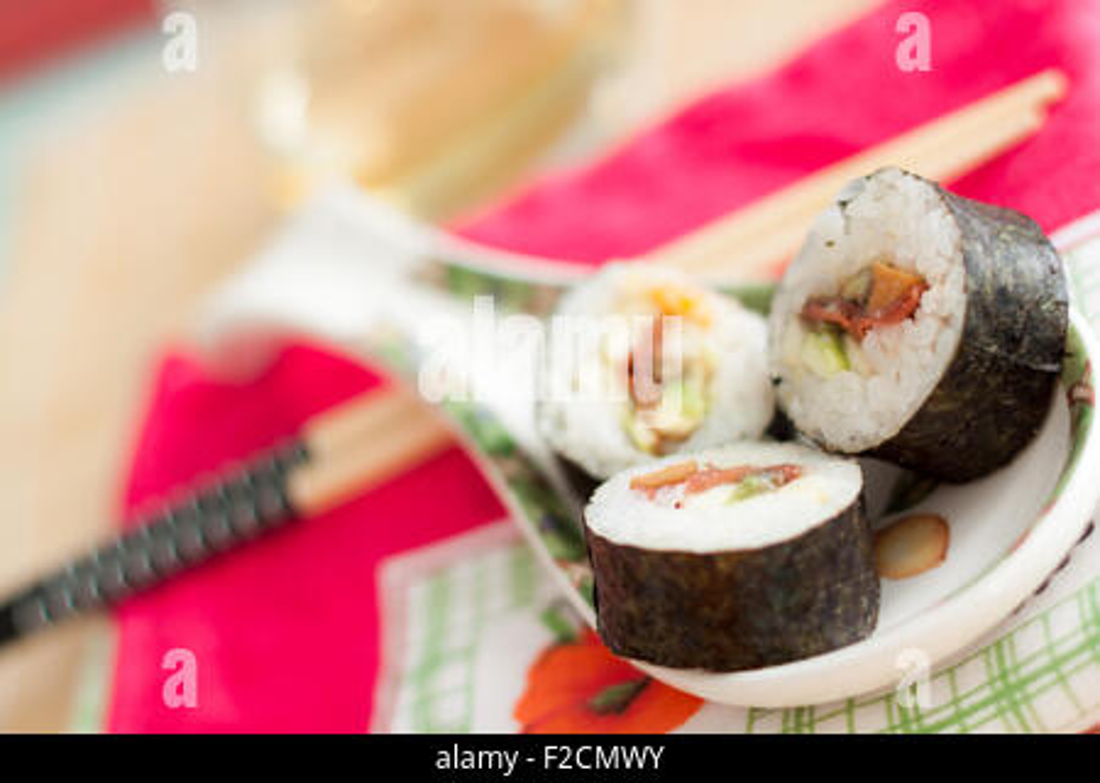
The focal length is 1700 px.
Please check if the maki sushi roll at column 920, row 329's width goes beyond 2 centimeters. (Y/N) Y
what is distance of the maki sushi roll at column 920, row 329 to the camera About 25.7 centimeters
